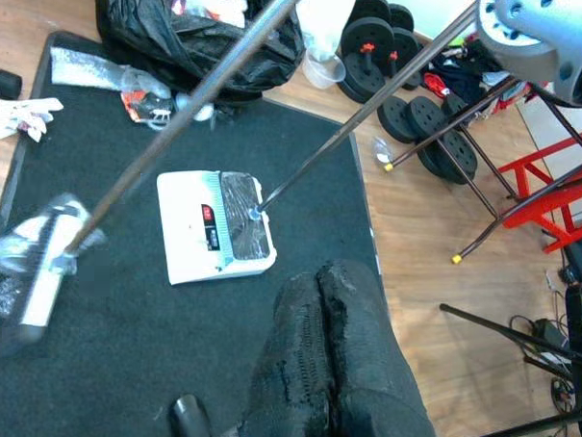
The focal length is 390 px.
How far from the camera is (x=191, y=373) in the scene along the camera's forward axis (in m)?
0.761

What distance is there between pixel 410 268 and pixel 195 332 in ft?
2.328

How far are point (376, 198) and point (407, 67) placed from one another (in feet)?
2.486

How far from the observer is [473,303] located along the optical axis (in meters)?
1.301

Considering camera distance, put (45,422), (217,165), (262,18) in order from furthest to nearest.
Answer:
1. (217,165)
2. (45,422)
3. (262,18)

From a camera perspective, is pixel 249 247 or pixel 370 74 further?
pixel 370 74

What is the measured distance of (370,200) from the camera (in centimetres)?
125.4

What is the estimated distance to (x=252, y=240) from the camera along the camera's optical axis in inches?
34.34

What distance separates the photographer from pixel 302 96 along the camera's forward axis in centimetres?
130.3

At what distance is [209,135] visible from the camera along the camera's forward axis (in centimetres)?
102.3

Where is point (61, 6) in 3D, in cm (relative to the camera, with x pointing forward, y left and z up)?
(96.8, 56.5, 52.2)

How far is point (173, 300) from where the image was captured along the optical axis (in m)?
0.800

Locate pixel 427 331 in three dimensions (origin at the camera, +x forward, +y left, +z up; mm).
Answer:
(1133, -401, -330)

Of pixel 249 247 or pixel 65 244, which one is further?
pixel 249 247

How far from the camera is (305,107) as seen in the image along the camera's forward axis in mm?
1283

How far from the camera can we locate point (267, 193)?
103.9cm

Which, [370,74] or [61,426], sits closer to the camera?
[61,426]

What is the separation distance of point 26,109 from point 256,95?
1.718 ft

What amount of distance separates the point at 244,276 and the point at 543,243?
1.513m

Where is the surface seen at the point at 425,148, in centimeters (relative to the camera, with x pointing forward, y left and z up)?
(148.5, -51.8, 26.9)

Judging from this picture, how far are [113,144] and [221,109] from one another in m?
0.300

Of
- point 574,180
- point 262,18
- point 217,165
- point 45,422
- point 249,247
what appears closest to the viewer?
point 262,18

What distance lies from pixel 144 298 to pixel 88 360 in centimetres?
14.1
